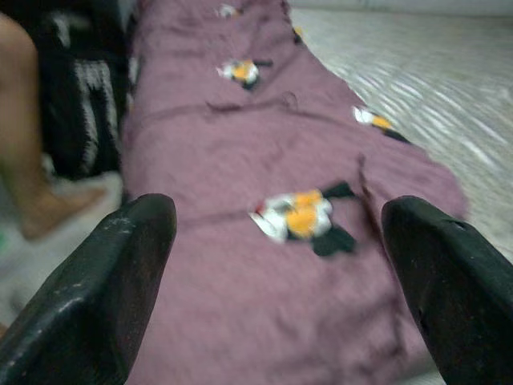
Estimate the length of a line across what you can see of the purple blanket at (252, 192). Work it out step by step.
Real span ≈ 42.6 cm
Endpoints: (131, 192), (461, 192)
Apparent span = 461 - 131 = 330 px
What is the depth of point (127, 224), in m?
0.074
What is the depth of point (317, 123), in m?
0.563
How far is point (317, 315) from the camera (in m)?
0.290
